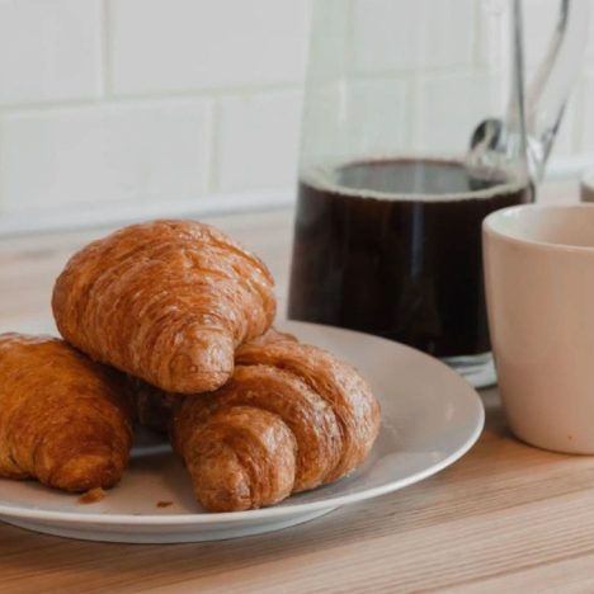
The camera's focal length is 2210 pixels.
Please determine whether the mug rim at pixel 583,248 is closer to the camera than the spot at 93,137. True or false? True.
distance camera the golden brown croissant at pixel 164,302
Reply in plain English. The estimated depth of the golden brown croissant at pixel 164,302 from the camera is 79.4 centimetres.
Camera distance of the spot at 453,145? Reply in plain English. Looking through the camera, the spot at 453,145 is about 93.9 centimetres away.
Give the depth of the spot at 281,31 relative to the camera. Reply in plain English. Relative to the camera, the spot at 281,31 sits at a depth of 123.0 centimetres.
